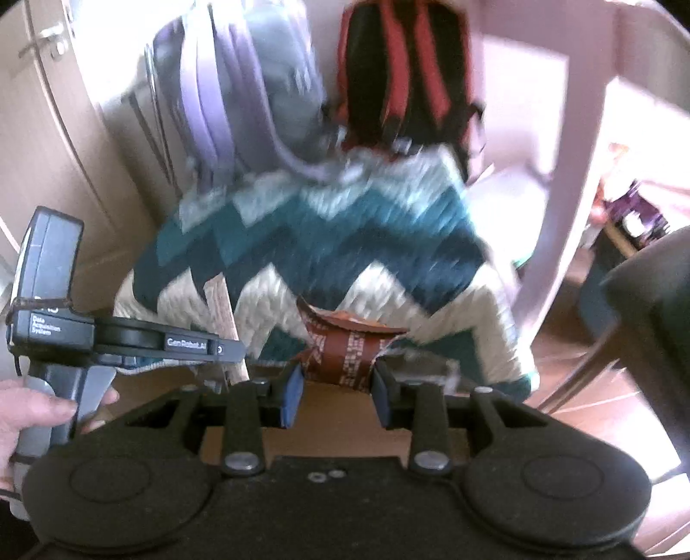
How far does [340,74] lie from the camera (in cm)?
54.6

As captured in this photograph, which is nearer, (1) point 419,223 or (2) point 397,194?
(1) point 419,223

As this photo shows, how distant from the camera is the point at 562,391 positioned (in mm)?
406

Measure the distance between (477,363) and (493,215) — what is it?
1.058 ft

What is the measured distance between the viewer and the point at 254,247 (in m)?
0.486

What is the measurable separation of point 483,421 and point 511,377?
0.443 meters

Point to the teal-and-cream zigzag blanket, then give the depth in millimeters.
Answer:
(328,241), 467 millimeters

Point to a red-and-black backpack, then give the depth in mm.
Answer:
(405, 72), 506 mm

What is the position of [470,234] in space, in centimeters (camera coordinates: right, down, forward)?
(18.6, -8.5, 43.0)

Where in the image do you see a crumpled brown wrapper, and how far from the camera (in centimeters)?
(346, 344), 12.6 centimeters

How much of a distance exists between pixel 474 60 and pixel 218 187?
23.29 inches

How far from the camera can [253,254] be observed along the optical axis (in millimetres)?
474

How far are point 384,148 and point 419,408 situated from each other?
61.2 centimetres

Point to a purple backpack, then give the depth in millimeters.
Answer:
[242, 86], 431 millimeters

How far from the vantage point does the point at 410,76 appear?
510mm

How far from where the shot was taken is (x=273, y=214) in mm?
545

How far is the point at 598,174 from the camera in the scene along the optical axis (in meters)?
0.240

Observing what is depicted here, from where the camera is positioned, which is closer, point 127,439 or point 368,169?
point 127,439

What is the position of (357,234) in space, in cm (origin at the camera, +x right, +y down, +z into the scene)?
(2.4, -8.7, 46.6)

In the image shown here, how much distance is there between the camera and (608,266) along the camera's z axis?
542mm
